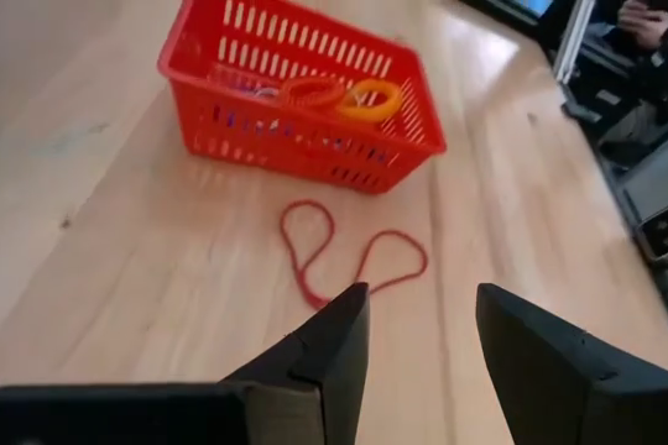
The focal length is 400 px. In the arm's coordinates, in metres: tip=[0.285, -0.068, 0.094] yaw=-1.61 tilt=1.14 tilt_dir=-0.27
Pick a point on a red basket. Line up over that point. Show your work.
Red basket: at (245, 43)
Going straight down, the gripper lands at: (312, 405)
Error right in the image: about -0.085 m
Error up in the image: about 0.213 m
Image right, in the arm's axes = (cos(yaw), sin(yaw)) = (cos(-1.61), sin(-1.61)) = (-0.039, -0.999)
Image up, in the arm's axes = (-sin(yaw), cos(yaw)) = (0.999, -0.039)
Move = error right * image right + error up * image up = -0.085 * (-0.039, -0.999) + 0.213 * (0.999, -0.039) = (0.216, 0.077) m
Goal = tip + move = (0.285, -0.068) + (0.216, 0.077) = (0.501, 0.009) m
Distance to move = sqrt(0.216^2 + 0.077^2) = 0.229 m
Lined up before moving (within 0.02 m)? 0.229 >= 0.02, so no
